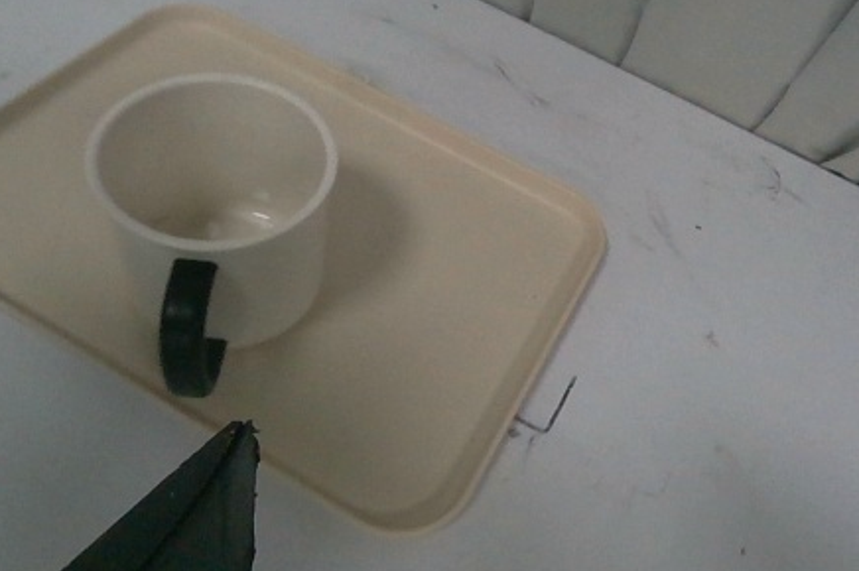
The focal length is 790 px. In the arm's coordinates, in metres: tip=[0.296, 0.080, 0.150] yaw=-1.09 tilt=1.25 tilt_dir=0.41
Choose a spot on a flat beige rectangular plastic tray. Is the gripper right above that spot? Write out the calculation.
Flat beige rectangular plastic tray: pixel (442, 400)
Where the gripper would land: below the picture
Offset right in the picture ≈ 0.020 m
Offset up in the picture ≈ 0.138 m
Picture right, in the arm's axes = (cos(yaw), sin(yaw)) = (cos(-1.09), sin(-1.09)) = (0.462, -0.887)
Picture up, in the arm's axes = (-sin(yaw), cos(yaw)) = (0.887, 0.462)
Move = offset right · picture right + offset up · picture up = 0.020 · (0.462, -0.887) + 0.138 · (0.887, 0.462) = (0.132, 0.046) m
New position = tip + move = (0.296, 0.080) + (0.132, 0.046) = (0.428, 0.126) m
Distance to move = √(0.132² + 0.046²) = 0.140 m
Lined up (within 0.02 m)? 0.140 ≥ 0.02, so no
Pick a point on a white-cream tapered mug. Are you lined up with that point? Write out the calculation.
White-cream tapered mug: pixel (213, 211)
Where the gripper would land: below the picture
Offset right in the picture ≈ -0.103 m
Offset up in the picture ≈ 0.229 m
Picture right, in the arm's axes = (cos(yaw), sin(yaw)) = (cos(-1.09), sin(-1.09)) = (0.462, -0.887)
Picture up, in the arm's axes = (-sin(yaw), cos(yaw)) = (0.887, 0.462)
Move = offset right · picture right + offset up · picture up = -0.103 · (0.462, -0.887) + 0.229 · (0.887, 0.462) = (0.156, 0.197) m
New position = tip + move = (0.296, 0.080) + (0.156, 0.197) = (0.452, 0.277) m
Distance to move = √(0.156² + 0.197²) = 0.251 m
Lined up (within 0.02 m)? 0.251 ≥ 0.02, so no
